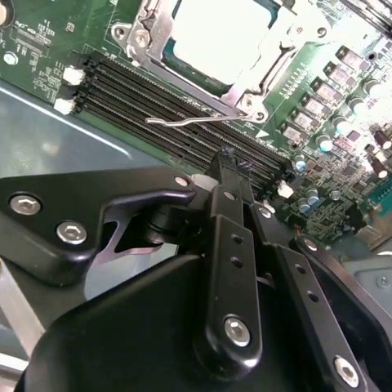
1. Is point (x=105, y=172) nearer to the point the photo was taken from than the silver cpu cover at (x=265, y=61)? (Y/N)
Y
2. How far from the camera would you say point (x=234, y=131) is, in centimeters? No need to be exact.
About 21 cm
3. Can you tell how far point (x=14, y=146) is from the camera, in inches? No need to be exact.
About 7 in
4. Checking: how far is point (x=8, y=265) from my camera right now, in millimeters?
About 71 mm
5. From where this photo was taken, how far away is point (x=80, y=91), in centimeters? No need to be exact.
About 19 cm
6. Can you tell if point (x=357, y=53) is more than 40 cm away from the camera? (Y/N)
N
